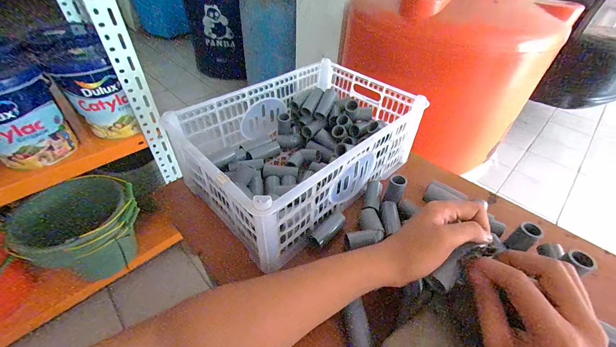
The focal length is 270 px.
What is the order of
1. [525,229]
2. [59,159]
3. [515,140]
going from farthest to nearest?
[515,140] > [59,159] > [525,229]

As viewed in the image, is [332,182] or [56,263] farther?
[56,263]

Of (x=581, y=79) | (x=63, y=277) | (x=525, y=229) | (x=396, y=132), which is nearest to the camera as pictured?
(x=525, y=229)

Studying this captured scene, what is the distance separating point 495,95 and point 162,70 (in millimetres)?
1082

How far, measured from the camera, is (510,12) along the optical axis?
2.500 ft

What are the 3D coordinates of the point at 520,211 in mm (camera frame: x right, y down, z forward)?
(390, 70, 492)

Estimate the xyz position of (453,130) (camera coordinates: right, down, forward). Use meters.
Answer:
(0.529, -0.156, 0.976)

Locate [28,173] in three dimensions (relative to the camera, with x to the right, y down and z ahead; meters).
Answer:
(-0.653, 0.000, 0.625)

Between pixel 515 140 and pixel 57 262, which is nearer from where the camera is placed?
pixel 57 262

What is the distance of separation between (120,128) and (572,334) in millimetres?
880

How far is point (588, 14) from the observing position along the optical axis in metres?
1.313

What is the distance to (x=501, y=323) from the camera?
0.258 m

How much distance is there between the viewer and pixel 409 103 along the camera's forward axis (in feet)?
1.740

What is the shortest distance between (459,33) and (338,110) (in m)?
0.528

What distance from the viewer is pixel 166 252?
1043mm

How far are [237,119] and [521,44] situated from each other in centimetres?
87.6

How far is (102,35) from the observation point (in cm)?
58.2

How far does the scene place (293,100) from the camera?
23.65 inches

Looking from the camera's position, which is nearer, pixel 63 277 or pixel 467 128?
pixel 63 277

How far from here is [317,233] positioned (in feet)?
1.394

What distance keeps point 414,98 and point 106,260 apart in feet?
3.136

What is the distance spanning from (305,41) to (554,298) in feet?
4.778

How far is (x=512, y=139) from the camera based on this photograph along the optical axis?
1.836 metres
